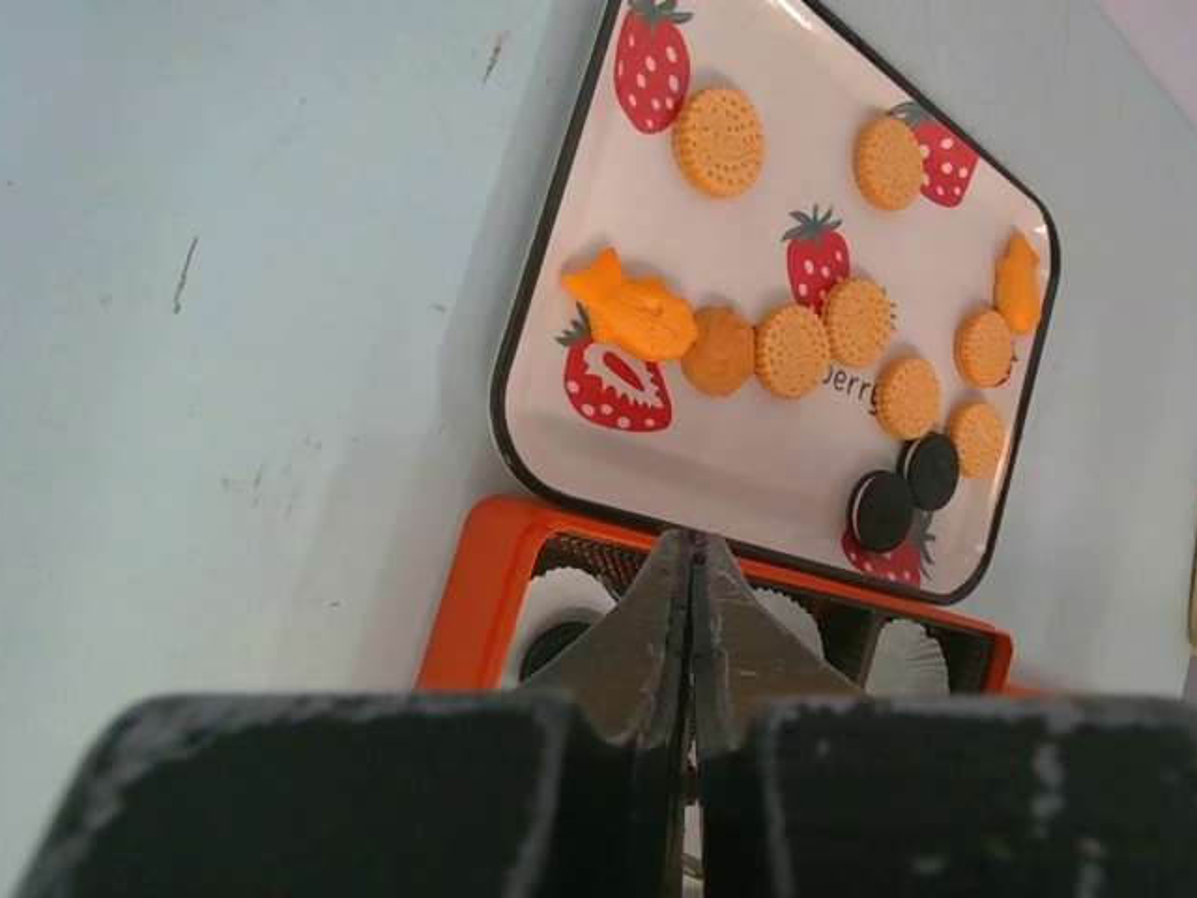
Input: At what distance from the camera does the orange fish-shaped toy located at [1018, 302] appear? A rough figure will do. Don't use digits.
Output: five hundred ten millimetres
